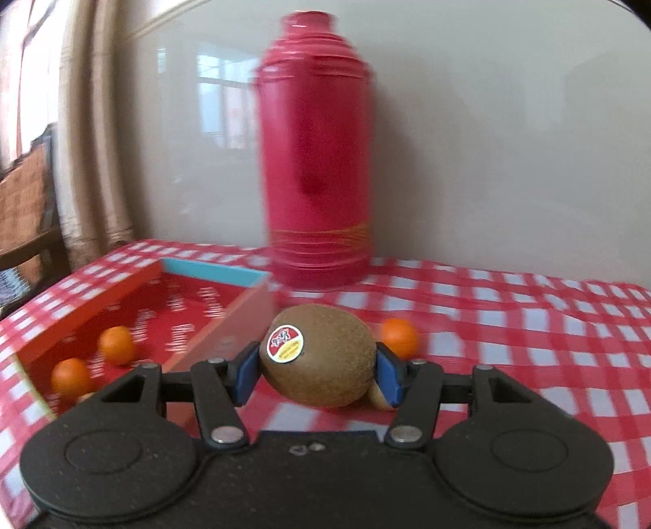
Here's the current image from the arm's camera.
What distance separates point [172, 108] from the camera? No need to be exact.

52 cm.

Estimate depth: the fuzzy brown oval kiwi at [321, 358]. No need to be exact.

11 cm.

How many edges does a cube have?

Twelve edges.

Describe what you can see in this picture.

A black gripper holds a kiwi with a sticker over a table with a red and white checked cloth, with a tall red flask, an open box and some small orange fruits nearby.

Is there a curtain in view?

Yes, on the left.

